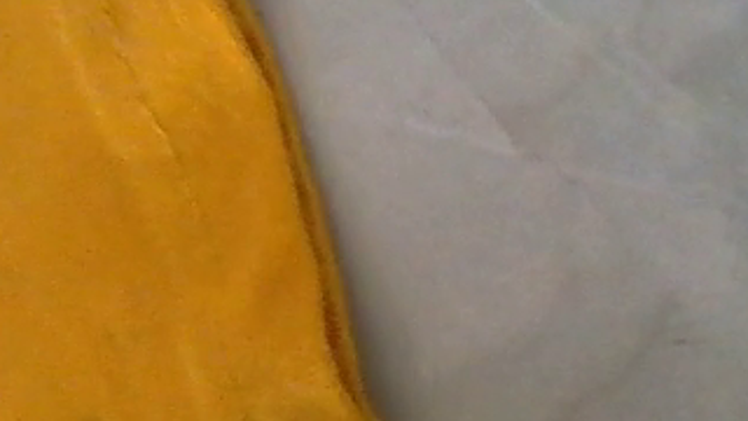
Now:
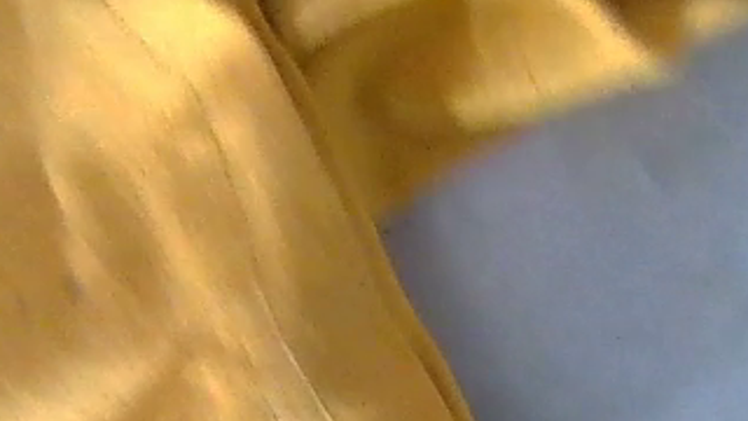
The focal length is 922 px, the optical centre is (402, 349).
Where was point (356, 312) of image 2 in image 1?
moved
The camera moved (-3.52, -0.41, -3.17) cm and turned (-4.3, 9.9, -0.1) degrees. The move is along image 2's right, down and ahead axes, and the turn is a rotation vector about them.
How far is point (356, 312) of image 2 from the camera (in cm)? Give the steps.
Same point in image 1: it moved, so can't triangulate
Depth ≈ 11.2 cm
